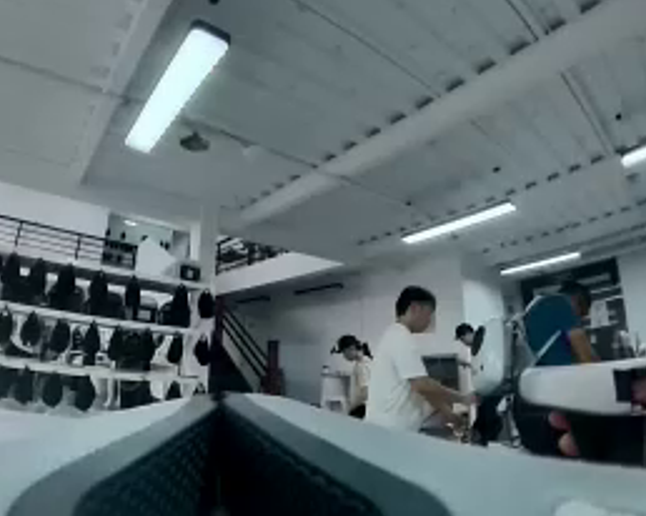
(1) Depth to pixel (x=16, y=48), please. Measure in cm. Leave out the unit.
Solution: 162.5
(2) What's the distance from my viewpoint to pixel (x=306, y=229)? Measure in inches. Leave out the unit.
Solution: 197.2
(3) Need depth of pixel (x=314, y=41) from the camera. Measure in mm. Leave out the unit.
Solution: 2005
